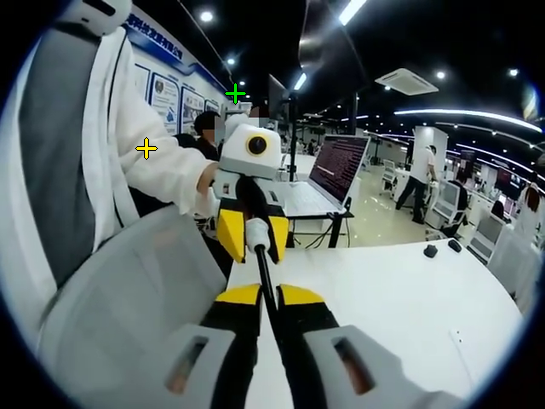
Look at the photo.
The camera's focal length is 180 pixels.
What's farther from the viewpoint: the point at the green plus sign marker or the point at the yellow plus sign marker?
point at the green plus sign marker
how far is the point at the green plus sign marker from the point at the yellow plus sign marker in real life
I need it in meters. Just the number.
4.98
